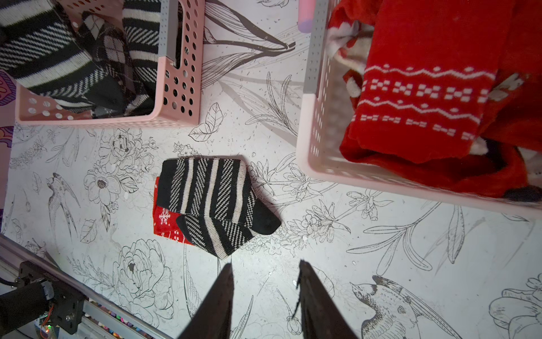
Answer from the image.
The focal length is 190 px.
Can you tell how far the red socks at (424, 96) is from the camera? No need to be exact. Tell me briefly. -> Maybe 14 cm.
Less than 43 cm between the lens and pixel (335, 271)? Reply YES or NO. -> YES
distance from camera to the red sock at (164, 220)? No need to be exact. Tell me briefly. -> It's 29 cm away.
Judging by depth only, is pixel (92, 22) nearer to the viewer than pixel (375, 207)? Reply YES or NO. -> NO
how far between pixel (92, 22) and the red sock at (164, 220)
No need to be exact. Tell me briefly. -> roughly 35 cm
